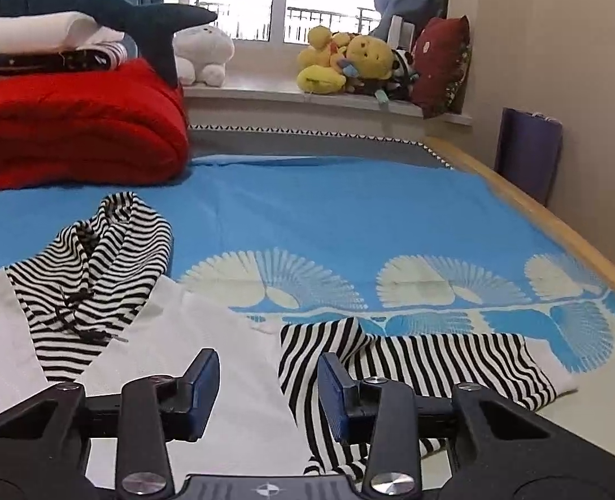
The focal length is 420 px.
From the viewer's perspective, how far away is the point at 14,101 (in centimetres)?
69.7

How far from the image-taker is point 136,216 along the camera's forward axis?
67.5 centimetres

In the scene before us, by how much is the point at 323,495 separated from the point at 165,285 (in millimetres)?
520

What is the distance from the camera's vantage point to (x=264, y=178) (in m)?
0.979

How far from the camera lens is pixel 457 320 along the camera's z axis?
57.6 centimetres

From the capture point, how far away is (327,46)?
1438 millimetres

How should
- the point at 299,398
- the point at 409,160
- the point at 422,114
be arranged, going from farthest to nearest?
the point at 422,114
the point at 409,160
the point at 299,398

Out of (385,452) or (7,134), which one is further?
(7,134)

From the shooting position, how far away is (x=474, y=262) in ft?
2.397

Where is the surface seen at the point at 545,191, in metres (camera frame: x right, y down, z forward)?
(0.813, -0.199, 1.273)

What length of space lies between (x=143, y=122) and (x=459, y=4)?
1282 millimetres

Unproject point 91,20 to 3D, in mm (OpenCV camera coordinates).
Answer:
(-513, -572, 835)

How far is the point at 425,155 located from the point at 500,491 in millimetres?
1390

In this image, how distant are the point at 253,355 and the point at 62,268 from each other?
1.072 ft

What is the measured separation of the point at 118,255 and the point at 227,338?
0.234 metres

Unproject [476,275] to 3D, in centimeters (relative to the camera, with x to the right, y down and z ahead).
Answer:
(29.2, 4.2, 69.0)

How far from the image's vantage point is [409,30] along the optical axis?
5.494 feet

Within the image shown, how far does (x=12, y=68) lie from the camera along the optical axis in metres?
0.756

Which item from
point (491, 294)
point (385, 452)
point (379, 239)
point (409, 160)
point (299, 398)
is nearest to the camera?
point (385, 452)

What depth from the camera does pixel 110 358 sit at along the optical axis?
1.405 ft

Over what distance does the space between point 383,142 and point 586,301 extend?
3.007 ft

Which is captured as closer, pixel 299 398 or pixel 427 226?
pixel 299 398

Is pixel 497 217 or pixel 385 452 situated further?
pixel 497 217
